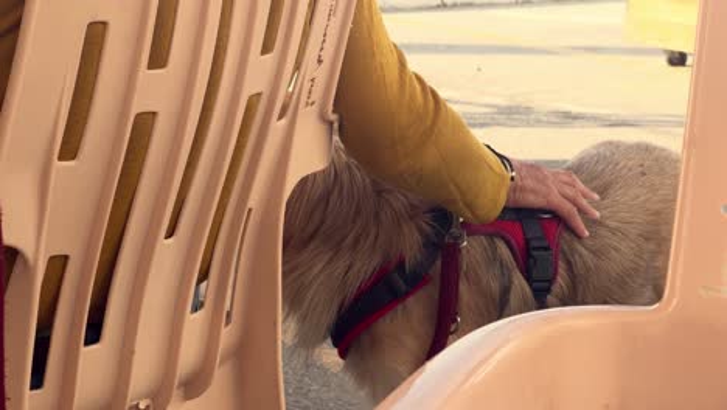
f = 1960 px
What would you say the width of the black harness strap @ 393,281 is in m? Digits only.

0.04

